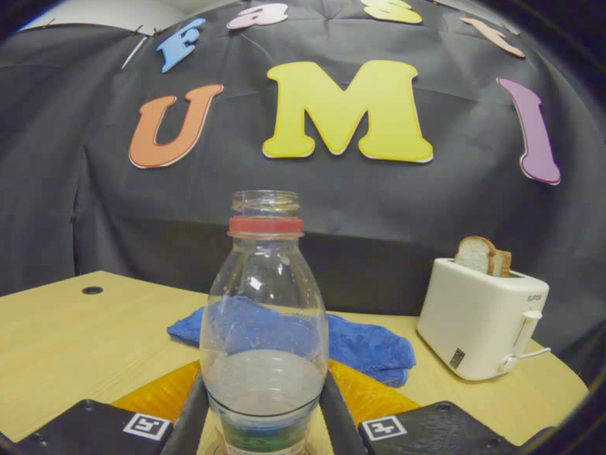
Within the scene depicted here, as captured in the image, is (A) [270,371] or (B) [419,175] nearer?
(A) [270,371]

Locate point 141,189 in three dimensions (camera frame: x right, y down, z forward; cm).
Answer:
(-47.8, -14.5, 64.3)

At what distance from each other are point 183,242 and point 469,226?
66.2cm

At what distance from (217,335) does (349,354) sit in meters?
0.269

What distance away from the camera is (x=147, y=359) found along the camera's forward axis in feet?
0.783

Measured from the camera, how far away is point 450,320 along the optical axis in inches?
12.34

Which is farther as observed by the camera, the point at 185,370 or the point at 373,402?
the point at 185,370

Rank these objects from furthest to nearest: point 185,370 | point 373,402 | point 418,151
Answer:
point 418,151
point 185,370
point 373,402

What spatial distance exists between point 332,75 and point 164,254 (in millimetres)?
690

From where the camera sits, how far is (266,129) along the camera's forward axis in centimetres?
55.0

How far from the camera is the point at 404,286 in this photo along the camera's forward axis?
1.557ft

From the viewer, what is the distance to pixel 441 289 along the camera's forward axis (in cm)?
36.6

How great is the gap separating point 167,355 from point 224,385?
262mm

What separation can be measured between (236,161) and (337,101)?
11.22 inches

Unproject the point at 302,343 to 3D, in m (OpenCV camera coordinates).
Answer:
(0.001, 0.050, 0.087)

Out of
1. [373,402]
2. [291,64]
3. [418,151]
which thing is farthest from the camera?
[291,64]

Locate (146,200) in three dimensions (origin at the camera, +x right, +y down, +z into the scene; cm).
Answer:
(-45.2, -10.3, 63.3)

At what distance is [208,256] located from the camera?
1.911 ft

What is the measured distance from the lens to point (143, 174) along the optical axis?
64.7 cm

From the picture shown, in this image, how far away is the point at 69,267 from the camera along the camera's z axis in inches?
26.48

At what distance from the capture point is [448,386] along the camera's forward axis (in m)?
0.229

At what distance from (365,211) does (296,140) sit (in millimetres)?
228
